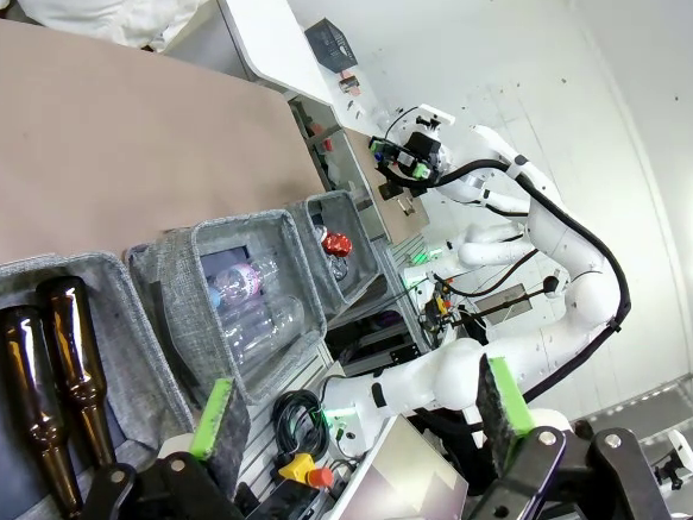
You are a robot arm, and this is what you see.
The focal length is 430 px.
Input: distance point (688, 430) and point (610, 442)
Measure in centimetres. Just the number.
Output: 400.4
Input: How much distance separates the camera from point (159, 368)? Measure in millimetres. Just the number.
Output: 394
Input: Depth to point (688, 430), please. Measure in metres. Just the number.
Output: 2.586
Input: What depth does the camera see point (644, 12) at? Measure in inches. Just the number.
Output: 85.2
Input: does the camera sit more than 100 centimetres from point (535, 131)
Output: Yes.
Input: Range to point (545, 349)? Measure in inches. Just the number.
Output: 30.4
